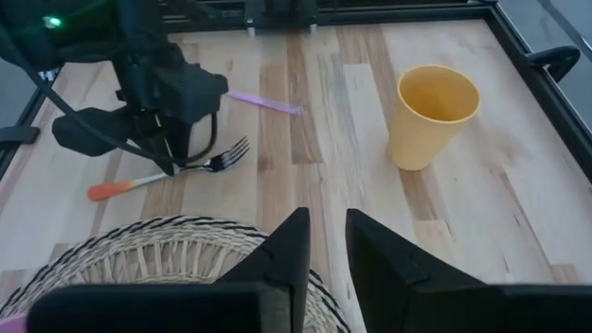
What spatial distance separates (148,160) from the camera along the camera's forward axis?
0.387 m

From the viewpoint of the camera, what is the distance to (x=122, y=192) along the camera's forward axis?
14.28 inches

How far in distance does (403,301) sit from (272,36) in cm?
52.1

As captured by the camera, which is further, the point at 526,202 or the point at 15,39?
the point at 526,202

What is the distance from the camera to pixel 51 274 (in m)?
0.309

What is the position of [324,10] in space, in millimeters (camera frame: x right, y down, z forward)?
(48, -264, 523)

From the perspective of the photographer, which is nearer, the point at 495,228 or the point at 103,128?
the point at 103,128

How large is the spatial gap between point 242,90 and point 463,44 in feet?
1.187

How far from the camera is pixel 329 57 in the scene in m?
0.485

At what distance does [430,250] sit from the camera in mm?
315

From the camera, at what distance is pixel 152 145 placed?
33.6 cm

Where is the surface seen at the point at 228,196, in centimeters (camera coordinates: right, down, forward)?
(-7.7, 3.4, 35.7)

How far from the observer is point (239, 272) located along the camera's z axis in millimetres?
63

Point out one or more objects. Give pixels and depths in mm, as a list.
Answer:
- orange handle (108, 191): 364 mm
- thin pink stick (265, 103): 434 mm

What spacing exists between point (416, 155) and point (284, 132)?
0.165 meters

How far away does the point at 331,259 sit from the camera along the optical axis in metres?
0.313

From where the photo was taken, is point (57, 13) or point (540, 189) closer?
point (57, 13)

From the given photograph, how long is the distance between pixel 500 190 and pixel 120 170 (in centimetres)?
45.3
